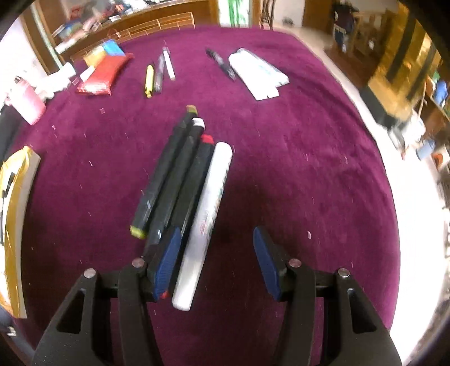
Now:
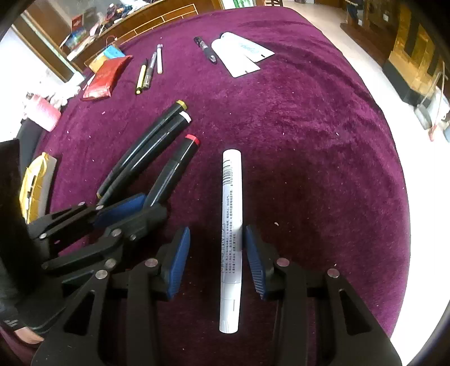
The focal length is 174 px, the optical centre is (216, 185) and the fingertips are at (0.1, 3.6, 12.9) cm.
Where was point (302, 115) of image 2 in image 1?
[319, 141]
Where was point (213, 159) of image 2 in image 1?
[246, 172]
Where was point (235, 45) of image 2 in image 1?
[254, 64]
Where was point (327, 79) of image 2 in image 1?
[335, 109]
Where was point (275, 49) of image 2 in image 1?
[290, 76]
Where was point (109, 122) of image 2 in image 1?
[111, 122]
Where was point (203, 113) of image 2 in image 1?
[229, 127]
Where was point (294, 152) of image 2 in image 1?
[316, 173]
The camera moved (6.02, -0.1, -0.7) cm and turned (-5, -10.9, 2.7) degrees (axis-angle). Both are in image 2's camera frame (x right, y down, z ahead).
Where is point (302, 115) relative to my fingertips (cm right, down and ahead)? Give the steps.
In image 1: (319, 141)
Lens distortion: too large to triangulate
Depth ≈ 14.6 cm
Right of the camera ≈ 8.5 cm
Down from the camera ≈ -6.9 cm
Offset = (right, down, depth) − fingertips = (8.5, -6.9, 14.6) − (0.1, 3.6, 12.9) = (8.4, -10.5, 1.7) cm
If I closed now, would that point be between the fingertips? no
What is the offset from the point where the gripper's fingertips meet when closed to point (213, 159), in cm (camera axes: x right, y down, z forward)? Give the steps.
In image 1: (246, 172)
Lens distortion: small
Corrected for the turn = (246, 172) rotated by (5, 10.9, -2.7) degrees = (281, 153)
Parallax in x = 281 − 213 = 68 px
Pixels from centre = 281 − 216 = 65 px
Depth = (focal length × move right − pixels from centre × move ahead) ÷ parallax = (174 × 6.02 − 65 × (-0.7)) ÷ 68 = (1047.48 − (-45.5)) ÷ 68 = 1092.98 ÷ 68 = 16.1 cm
Right of the camera = (x − centre x) × depth ÷ focal length = (213 − 216) × 16.1 ÷ 174 = -0.3 cm
Down from the camera = (y − centre y) × depth ÷ focal length = (159 − 185) × 16.1 ÷ 174 = -2.4 cm
Offset = (right, down, depth) − fingertips = (-0.3, -2.4, 16.1) − (0.1, 3.6, 12.9) = (-0.4, -6.0, 3.2) cm
If I closed now, would that point be between the fingertips? no
